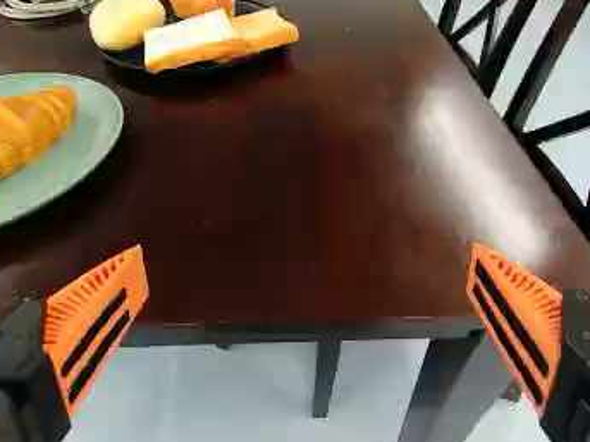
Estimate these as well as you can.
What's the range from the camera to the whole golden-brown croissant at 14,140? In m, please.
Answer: 0.337
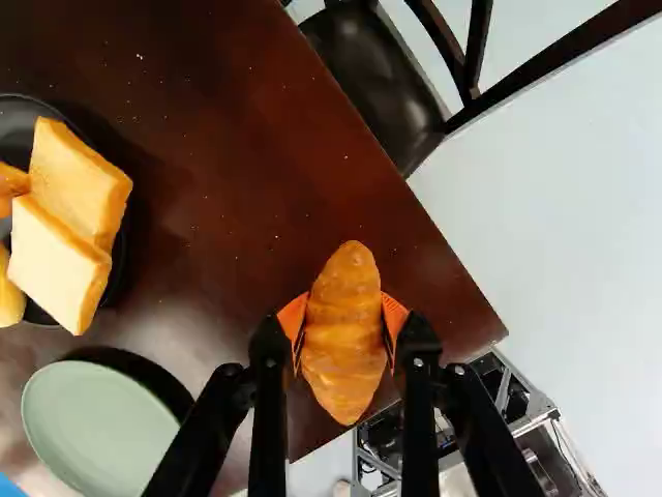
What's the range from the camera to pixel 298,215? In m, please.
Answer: 0.257
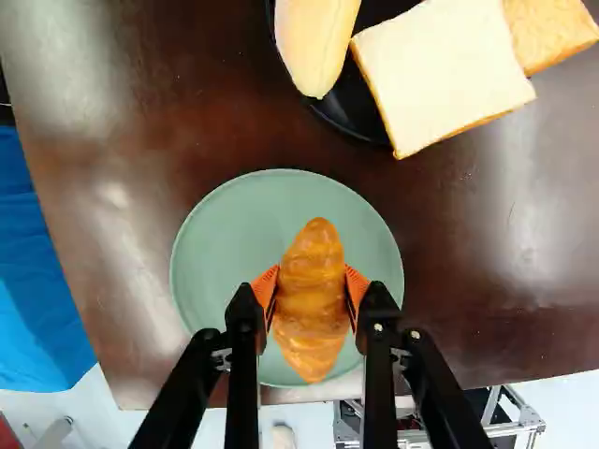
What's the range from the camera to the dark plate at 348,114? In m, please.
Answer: 0.213
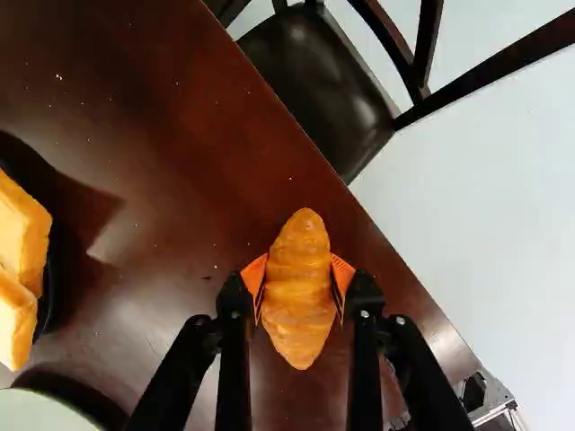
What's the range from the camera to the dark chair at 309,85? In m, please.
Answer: 0.455
